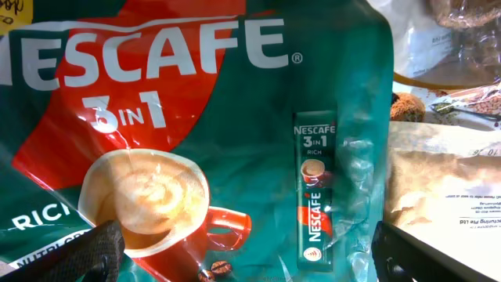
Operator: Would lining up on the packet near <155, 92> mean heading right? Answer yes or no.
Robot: no
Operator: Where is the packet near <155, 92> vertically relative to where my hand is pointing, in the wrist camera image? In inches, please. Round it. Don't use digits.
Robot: two inches up
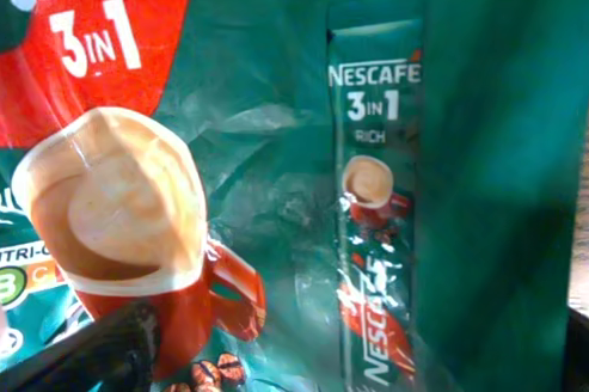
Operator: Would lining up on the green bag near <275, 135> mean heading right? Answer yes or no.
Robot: no
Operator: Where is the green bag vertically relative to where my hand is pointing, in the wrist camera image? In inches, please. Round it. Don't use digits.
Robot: two inches up
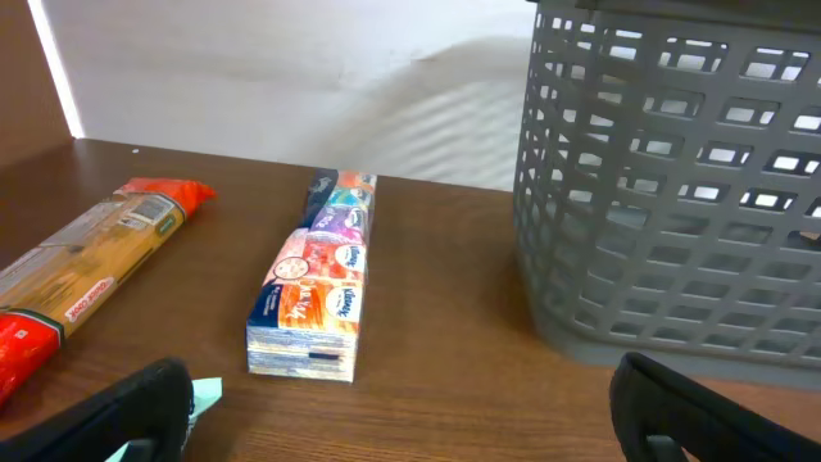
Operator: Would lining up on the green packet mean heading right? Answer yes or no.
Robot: no
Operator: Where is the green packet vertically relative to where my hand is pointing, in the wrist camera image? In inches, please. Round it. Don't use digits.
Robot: four inches down
